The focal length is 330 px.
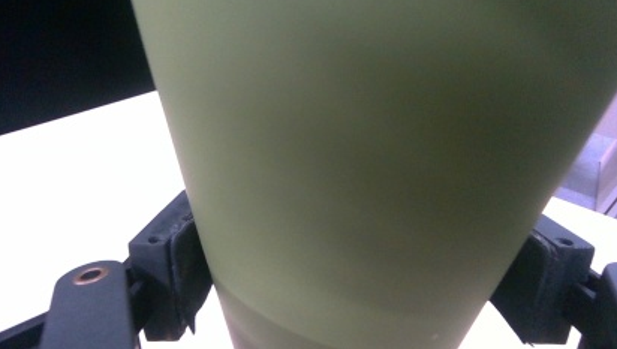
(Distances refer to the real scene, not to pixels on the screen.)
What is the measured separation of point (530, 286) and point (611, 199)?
174.3cm

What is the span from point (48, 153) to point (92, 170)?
3.00 inches

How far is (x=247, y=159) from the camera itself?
4.6 cm

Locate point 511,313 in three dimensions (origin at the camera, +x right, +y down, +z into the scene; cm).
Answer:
(4.9, 3.3, 7.7)

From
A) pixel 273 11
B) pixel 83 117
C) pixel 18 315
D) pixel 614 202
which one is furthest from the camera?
pixel 614 202

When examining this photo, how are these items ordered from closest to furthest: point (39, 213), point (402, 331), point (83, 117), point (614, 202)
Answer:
1. point (402, 331)
2. point (39, 213)
3. point (83, 117)
4. point (614, 202)

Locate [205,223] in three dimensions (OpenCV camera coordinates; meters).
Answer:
(-0.020, 0.010, 0.063)

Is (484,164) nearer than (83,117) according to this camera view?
Yes

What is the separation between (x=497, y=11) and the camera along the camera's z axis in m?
0.031

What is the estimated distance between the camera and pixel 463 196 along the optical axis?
0.044 m

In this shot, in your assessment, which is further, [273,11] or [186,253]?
[186,253]

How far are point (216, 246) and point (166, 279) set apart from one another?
0.049 ft

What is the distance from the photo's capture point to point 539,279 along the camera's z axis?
6.9cm

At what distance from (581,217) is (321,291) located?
408mm

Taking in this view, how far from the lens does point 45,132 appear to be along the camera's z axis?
1.454ft

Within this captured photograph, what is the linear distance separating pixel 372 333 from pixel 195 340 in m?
0.203

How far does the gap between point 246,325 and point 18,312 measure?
0.265 metres

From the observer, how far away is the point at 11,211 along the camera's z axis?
1.052ft

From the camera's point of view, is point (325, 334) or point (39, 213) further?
point (39, 213)

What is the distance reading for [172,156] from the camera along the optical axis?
1.342 feet

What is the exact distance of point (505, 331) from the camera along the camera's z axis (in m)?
0.238

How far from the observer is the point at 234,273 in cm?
6.5

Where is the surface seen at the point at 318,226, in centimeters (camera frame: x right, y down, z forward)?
(0.1, 0.8, 4.9)
